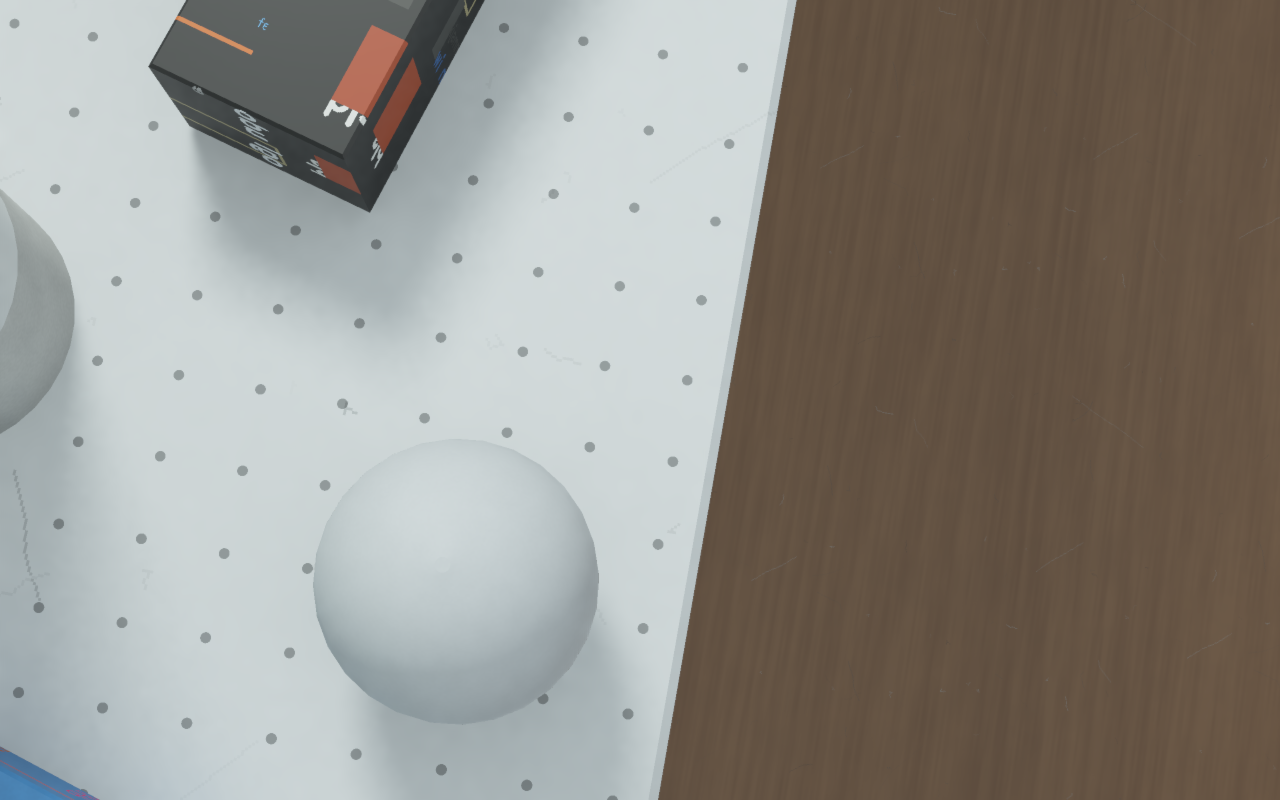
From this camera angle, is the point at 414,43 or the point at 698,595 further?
the point at 698,595

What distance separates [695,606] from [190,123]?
0.91 m

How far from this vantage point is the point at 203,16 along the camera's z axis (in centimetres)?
40.4

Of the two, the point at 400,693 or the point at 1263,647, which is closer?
the point at 400,693

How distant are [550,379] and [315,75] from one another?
0.08 metres

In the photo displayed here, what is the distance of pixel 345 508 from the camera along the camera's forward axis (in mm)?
379

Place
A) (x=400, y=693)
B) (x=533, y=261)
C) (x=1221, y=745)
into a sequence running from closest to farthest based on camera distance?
(x=400, y=693)
(x=533, y=261)
(x=1221, y=745)

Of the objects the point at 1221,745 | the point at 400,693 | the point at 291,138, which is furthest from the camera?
the point at 1221,745

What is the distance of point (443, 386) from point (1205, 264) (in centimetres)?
102.5

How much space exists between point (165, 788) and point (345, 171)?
135mm

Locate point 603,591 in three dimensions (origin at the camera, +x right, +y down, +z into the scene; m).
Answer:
(-0.008, 0.041, 0.419)

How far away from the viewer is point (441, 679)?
368mm

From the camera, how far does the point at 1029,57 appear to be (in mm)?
1383

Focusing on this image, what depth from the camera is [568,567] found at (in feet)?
1.23

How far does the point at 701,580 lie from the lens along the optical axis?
1.31 meters

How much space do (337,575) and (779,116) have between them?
104.1cm

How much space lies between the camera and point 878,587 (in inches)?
51.58

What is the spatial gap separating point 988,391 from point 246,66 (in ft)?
3.24

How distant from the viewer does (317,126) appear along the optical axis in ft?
1.31

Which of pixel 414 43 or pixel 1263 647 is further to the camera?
pixel 1263 647

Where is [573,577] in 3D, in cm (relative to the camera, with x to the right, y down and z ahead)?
(-1.3, 3.4, 37.6)

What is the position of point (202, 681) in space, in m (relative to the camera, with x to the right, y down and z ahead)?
(-0.093, 0.060, 0.416)

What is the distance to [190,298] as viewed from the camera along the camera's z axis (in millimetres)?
432
